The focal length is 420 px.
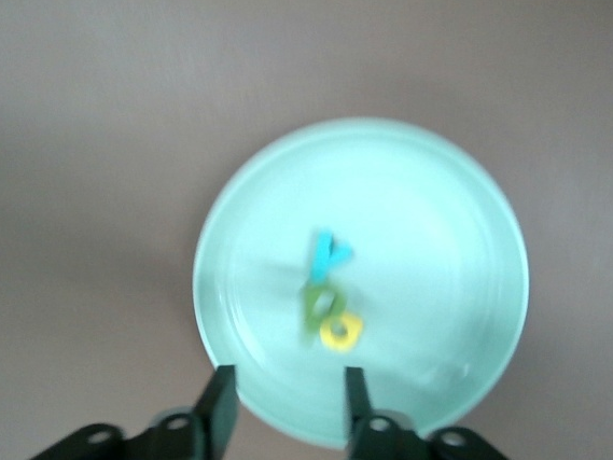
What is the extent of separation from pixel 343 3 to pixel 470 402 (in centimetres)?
25.3

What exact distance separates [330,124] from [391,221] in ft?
0.233

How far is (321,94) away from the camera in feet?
0.843

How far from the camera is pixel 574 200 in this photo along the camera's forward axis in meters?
0.256

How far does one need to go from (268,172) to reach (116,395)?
0.190m

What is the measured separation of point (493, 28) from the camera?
0.247m

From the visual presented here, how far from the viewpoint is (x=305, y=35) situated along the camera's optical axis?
0.254 m

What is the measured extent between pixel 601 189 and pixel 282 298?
0.212 metres

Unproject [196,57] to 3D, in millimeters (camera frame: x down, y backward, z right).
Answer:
(-106, -259, -67)

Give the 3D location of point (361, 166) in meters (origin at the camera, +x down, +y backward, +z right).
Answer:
(-0.038, -0.252, 0.033)

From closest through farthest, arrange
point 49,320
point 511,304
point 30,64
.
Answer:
point 511,304 → point 30,64 → point 49,320

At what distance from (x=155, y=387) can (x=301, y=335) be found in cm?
11.0

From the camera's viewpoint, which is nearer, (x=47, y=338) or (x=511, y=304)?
(x=511, y=304)

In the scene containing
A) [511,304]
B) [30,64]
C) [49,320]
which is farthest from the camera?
[49,320]

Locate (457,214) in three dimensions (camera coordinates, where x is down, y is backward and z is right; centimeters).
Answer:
(-0.9, -25.1, 9.2)

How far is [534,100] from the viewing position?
0.820ft

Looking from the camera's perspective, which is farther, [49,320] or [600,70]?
[49,320]

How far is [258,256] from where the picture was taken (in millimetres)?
262

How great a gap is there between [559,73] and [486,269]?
0.415 feet

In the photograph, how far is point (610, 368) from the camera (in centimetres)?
26.7

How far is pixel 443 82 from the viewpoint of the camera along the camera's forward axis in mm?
252

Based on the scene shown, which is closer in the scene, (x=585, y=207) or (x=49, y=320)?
(x=585, y=207)

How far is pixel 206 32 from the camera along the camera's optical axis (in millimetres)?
257
